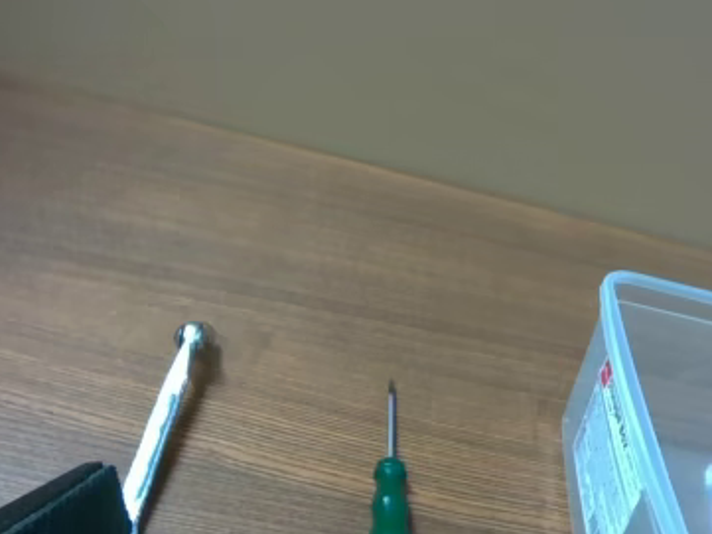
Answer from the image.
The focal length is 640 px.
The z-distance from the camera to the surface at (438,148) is 23 inches.
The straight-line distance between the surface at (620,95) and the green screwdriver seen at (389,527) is 17 inches.
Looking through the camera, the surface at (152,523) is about 11 inches away.
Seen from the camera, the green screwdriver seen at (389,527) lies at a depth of 11 inches.
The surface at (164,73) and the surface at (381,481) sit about 18 inches from each other.
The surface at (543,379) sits 15 inches from the camera.
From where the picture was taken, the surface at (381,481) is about 12 inches away.
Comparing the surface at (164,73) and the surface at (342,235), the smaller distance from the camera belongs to the surface at (342,235).
